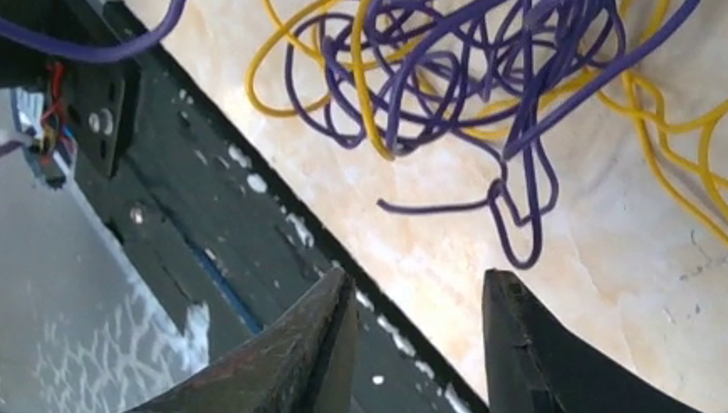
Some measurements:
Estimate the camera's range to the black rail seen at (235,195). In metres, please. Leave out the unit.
0.323
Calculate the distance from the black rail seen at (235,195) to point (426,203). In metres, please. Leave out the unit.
0.114
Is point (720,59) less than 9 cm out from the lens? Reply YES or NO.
NO.
